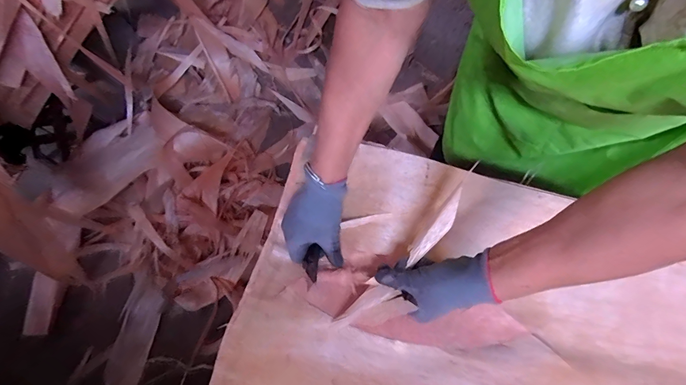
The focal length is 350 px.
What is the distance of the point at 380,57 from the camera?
0.359 meters

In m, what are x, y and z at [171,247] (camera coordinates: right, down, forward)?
(-0.517, 0.167, 1.052)

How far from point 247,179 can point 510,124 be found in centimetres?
81.5

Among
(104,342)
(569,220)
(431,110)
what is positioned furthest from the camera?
(431,110)

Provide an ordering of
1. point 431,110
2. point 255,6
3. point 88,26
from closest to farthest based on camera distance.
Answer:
point 88,26, point 431,110, point 255,6

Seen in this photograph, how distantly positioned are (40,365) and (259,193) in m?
0.803

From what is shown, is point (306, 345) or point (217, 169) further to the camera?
point (217, 169)

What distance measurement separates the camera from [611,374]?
41.1 cm

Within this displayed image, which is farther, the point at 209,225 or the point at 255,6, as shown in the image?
the point at 255,6

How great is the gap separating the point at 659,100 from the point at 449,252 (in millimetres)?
274

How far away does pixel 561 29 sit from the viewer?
25.4 cm

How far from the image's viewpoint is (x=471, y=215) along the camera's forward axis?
1.616 feet

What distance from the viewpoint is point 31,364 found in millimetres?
1025

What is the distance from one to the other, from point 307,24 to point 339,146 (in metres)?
1.166

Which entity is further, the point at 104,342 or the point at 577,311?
the point at 104,342

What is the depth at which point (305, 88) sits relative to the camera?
1325 millimetres

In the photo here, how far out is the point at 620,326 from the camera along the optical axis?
444mm

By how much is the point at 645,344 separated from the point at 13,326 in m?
1.515

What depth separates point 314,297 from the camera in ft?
1.504

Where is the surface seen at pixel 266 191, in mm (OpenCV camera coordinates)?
(-255, -2, 1163)

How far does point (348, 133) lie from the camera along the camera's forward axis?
15.59 inches

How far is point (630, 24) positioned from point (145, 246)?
1.139m

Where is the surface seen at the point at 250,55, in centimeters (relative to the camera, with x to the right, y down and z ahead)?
(-33.2, -49.5, 126.0)
